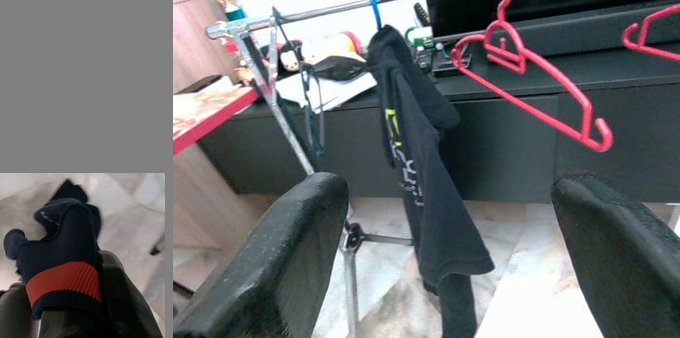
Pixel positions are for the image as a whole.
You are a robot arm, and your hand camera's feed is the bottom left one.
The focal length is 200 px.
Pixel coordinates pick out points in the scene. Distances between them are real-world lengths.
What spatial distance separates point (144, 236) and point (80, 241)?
655mm

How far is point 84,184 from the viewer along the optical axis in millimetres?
629

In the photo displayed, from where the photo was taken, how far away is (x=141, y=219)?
683 mm

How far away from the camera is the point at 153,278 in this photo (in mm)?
728

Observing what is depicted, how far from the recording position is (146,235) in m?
0.694

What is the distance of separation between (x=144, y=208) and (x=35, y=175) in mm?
370

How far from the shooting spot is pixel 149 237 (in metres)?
0.698

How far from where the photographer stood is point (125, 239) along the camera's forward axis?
0.681m

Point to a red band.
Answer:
[65,278]

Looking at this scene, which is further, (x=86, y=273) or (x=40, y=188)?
(x=40, y=188)

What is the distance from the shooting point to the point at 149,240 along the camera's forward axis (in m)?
0.699

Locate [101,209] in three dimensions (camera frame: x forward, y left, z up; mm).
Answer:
(652, -60, 149)

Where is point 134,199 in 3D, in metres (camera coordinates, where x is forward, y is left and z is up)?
(0.669, -0.169, 0.183)

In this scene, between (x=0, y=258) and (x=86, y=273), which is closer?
(x=86, y=273)

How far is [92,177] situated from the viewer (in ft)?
2.070

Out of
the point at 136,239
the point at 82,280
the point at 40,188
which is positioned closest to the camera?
the point at 82,280

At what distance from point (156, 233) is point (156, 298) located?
0.238 meters

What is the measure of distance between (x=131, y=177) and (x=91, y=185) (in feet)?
0.442
